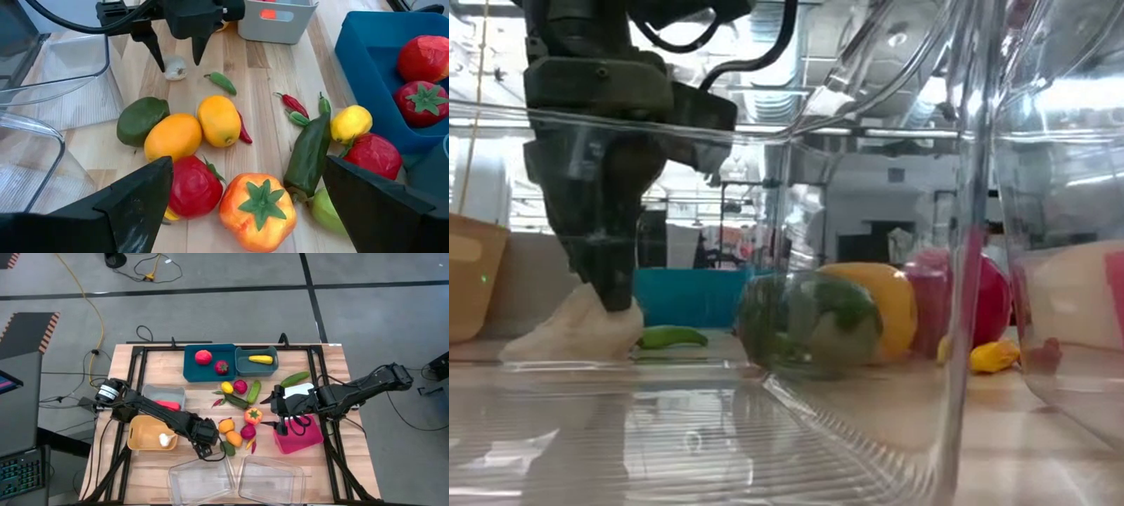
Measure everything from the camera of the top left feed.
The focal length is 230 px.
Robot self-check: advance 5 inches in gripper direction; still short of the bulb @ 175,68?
yep
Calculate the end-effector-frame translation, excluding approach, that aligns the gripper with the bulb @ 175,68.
3.6 inches left, then 0.7 inches up
